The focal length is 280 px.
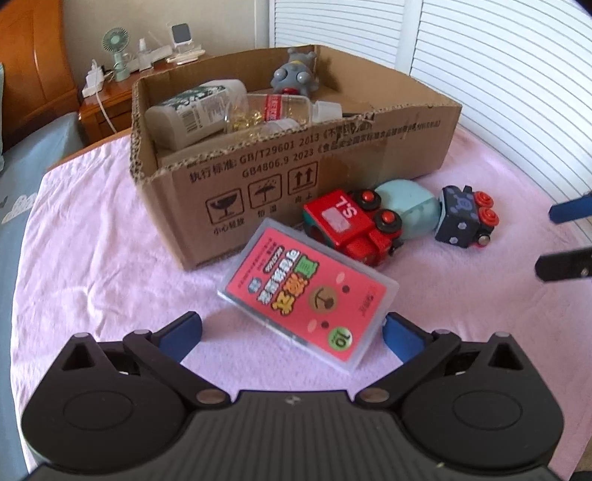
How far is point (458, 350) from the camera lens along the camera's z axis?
0.262ft

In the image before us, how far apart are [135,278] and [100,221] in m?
0.082

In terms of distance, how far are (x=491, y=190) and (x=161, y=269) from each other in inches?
12.40

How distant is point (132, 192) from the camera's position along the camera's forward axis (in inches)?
8.70

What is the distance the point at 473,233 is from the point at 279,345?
0.157 metres

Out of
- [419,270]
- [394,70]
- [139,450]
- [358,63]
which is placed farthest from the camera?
[358,63]

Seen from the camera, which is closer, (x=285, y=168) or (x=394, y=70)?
(x=285, y=168)

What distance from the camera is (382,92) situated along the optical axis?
0.883ft

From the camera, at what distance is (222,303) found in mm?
157

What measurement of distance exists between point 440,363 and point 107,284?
197 mm

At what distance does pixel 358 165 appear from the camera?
0.582 ft

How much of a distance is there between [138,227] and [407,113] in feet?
0.707

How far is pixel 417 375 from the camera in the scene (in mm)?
66

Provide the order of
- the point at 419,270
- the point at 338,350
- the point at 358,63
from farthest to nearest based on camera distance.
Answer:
the point at 358,63 → the point at 419,270 → the point at 338,350

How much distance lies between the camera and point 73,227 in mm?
194

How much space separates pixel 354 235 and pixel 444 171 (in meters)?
0.166

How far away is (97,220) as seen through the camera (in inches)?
7.85

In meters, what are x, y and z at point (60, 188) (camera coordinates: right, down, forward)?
(-0.271, -0.063, 0.231)

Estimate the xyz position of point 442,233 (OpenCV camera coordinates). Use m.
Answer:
(0.108, -0.006, 0.186)

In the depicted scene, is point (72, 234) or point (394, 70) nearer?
point (72, 234)

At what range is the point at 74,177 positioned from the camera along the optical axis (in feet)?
0.794

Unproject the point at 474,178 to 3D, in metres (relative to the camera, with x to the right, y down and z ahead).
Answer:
(0.191, -0.068, 0.249)
